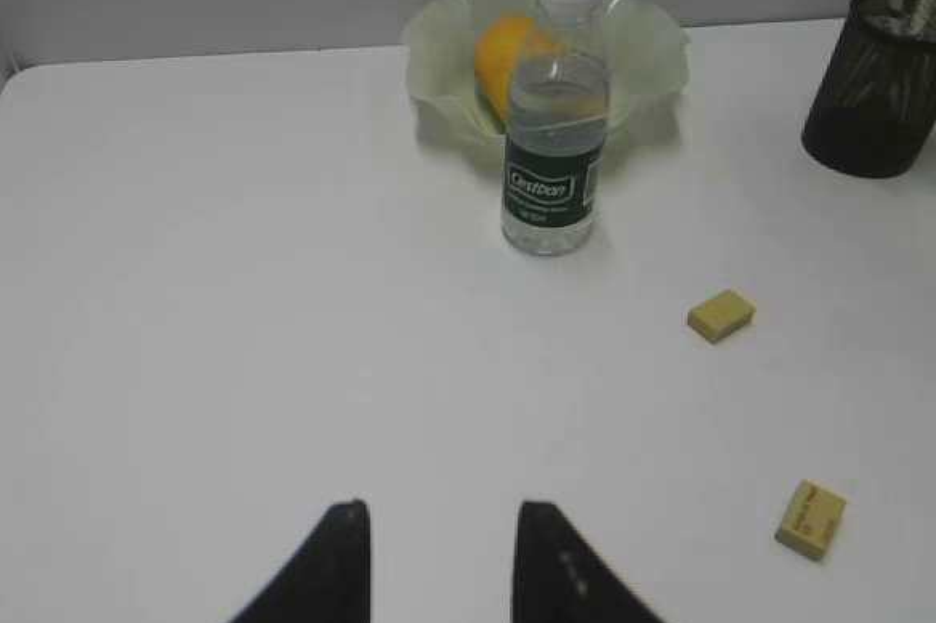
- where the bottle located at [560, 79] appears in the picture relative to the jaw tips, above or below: Above
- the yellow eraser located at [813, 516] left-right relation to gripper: Right
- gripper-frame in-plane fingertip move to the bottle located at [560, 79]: Right 7 cm / up 5 cm
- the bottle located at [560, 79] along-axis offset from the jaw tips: 35 cm
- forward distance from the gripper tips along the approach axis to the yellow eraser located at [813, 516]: 21 cm
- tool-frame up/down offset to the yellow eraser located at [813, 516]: Down 13 cm
